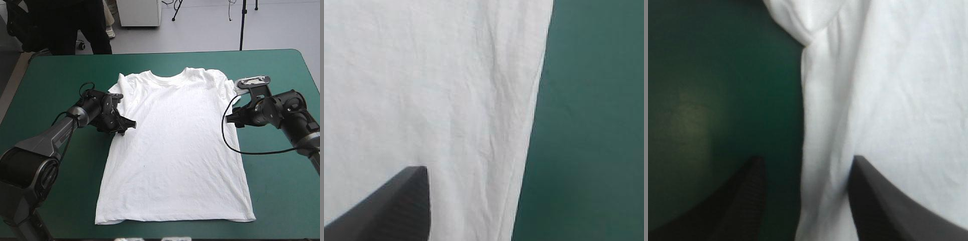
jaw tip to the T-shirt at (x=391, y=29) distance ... 7.1 inches.
